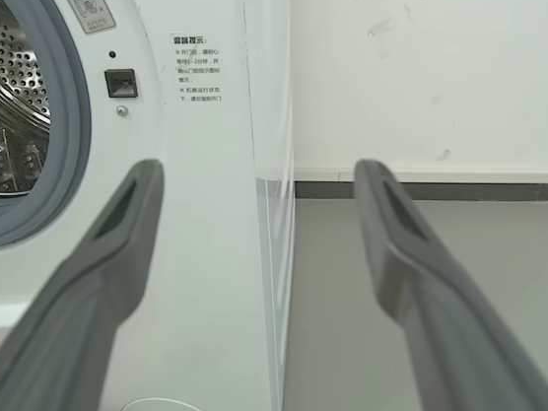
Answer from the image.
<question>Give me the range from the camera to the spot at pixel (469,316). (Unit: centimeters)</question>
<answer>Around 7.9 cm</answer>
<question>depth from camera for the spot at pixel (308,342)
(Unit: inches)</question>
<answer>Around 30.4 in</answer>
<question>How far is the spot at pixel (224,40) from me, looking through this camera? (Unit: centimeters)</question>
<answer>Around 31.1 cm</answer>
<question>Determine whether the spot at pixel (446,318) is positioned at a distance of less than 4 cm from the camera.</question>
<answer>No</answer>
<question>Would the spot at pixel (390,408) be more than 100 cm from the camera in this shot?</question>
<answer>No</answer>
